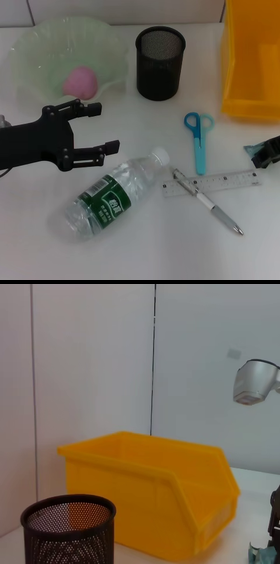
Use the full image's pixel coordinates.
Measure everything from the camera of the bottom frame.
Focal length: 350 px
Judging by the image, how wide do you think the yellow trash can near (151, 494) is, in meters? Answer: about 0.237 m
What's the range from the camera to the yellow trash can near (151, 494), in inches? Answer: about 16.5 in
